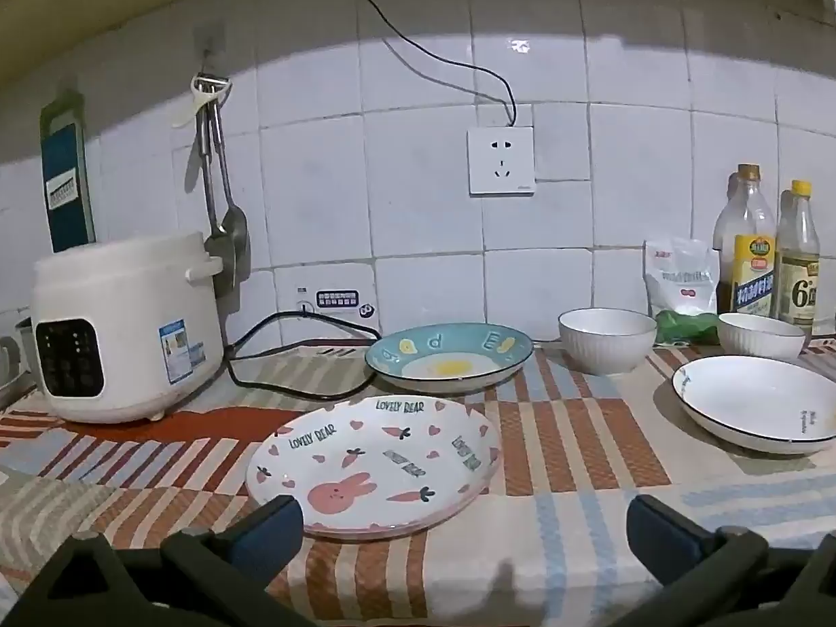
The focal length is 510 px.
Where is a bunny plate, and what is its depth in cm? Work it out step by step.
Location: (376, 469)
Endpoints: (247, 486), (498, 450)
Span in pixels = sqrt((498 - 247)^2 + (486 - 450)^2) = 254 px
Real span ≈ 19.1 cm
Depth = focal length * real span / span in pixels = 510 * 19.1 / 254 = 38.4 cm
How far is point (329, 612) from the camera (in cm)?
30.9
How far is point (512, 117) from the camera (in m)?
0.599
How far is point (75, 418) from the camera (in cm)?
46.5
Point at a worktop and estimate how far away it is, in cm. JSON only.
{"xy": [563, 540], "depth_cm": 32.0}
